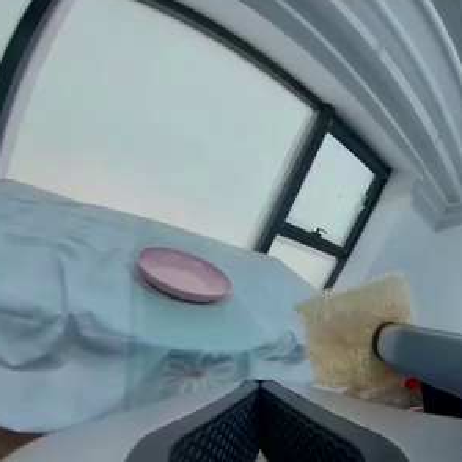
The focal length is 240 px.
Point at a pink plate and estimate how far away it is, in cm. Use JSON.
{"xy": [176, 274], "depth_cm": 61.0}
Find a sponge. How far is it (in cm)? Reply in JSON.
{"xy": [341, 324], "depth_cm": 14.4}
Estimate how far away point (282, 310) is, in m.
0.689
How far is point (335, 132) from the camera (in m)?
1.485
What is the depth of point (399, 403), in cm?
12.6
